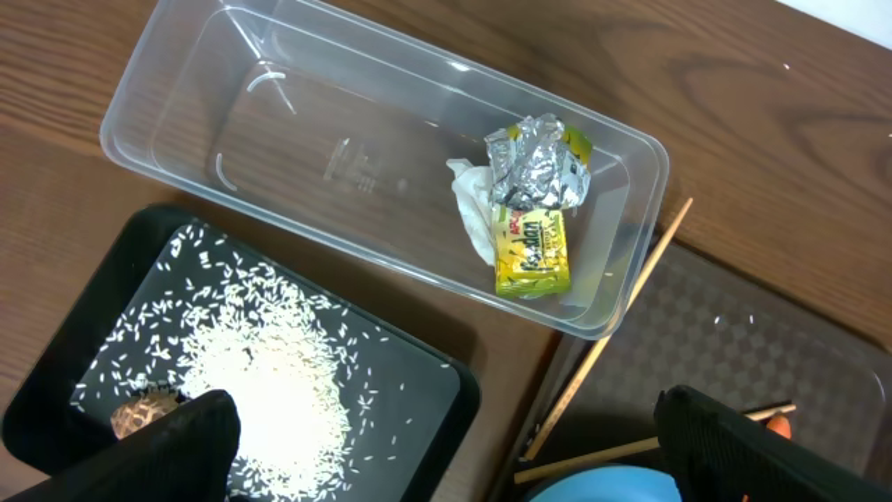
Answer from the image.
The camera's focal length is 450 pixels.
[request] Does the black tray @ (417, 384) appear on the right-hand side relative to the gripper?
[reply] no
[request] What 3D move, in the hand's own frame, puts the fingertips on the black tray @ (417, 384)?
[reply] left by 0.9 in, down by 6.7 in and forward by 7.7 in
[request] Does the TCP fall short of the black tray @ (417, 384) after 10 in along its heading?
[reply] no
